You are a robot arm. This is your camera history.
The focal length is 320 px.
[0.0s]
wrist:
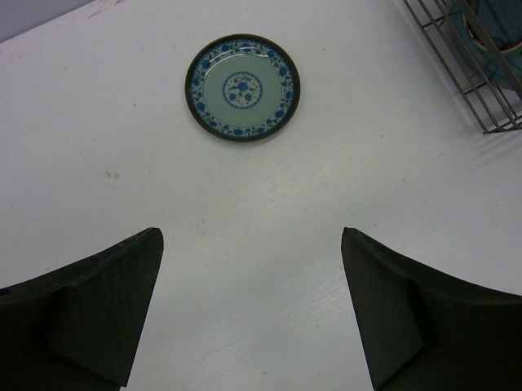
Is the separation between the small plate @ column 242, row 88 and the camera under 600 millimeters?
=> Yes
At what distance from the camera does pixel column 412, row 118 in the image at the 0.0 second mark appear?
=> Approximately 435 millimeters
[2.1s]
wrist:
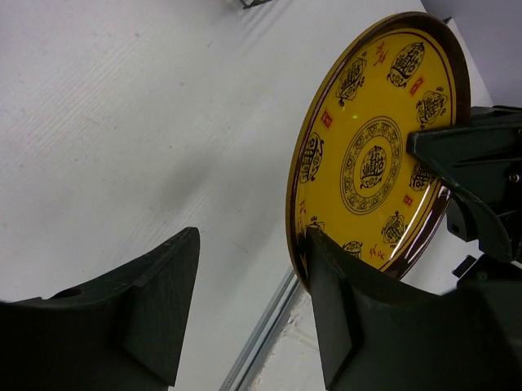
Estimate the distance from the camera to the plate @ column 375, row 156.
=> Approximately 173 millimeters
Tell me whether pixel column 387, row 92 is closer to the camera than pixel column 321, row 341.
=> No
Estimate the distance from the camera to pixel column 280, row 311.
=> Approximately 452 millimeters
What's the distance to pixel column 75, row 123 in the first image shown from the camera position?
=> Approximately 417 millimeters
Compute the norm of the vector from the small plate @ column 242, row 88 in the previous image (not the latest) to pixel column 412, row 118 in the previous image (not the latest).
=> Approximately 235 millimeters
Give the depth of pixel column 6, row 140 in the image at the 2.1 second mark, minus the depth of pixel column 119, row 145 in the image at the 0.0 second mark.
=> -136 millimeters
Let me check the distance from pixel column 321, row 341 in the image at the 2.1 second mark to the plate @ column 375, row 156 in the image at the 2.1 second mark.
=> Approximately 104 millimeters
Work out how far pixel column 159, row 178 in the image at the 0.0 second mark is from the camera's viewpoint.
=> Approximately 412 millimeters
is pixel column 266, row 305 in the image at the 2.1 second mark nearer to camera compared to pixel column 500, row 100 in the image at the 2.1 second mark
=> Yes
